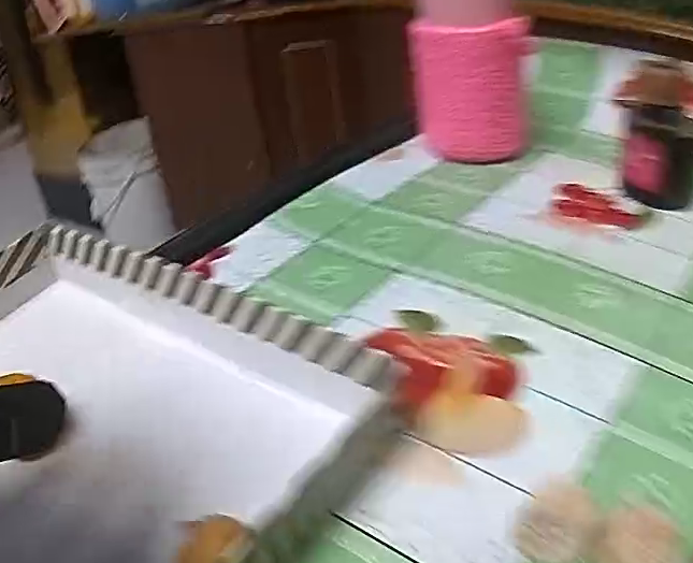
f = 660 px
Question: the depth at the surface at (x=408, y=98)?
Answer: approximately 1444mm

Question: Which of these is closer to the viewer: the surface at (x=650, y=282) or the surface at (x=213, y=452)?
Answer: the surface at (x=213, y=452)

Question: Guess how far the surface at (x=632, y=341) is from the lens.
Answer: approximately 288mm

